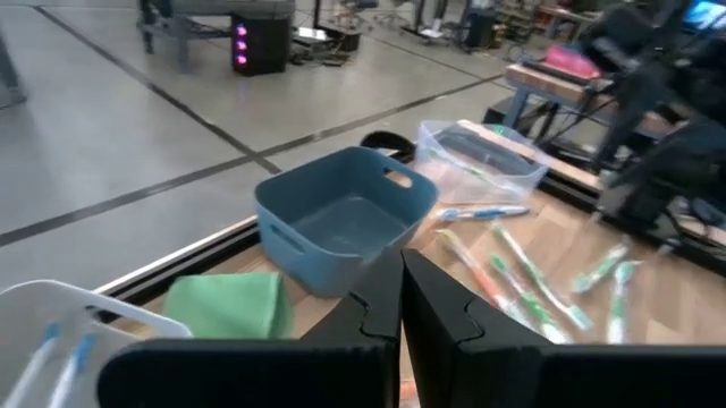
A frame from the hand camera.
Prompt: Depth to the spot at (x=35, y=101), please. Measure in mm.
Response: 2283

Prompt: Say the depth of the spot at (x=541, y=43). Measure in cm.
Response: 526.3

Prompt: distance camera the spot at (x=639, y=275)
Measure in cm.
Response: 52.4

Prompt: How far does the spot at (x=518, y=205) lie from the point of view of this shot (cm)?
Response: 60.8

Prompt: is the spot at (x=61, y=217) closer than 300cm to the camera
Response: Yes

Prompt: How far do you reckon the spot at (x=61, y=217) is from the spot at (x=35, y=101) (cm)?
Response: 127.7

